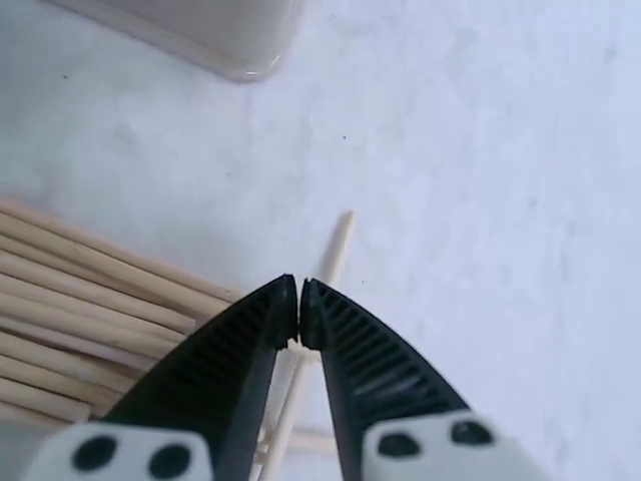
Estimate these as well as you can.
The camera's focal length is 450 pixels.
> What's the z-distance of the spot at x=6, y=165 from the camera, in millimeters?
Roughly 154 millimeters from the viewpoint.
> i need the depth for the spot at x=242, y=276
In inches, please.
Its depth is about 6.6 inches.
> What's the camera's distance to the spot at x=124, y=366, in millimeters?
Its depth is about 149 millimeters.
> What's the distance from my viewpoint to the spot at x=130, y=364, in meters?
The spot at x=130, y=364 sits about 0.147 meters away.
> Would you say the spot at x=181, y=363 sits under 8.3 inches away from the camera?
Yes.
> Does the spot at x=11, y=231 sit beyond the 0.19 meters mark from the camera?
No.
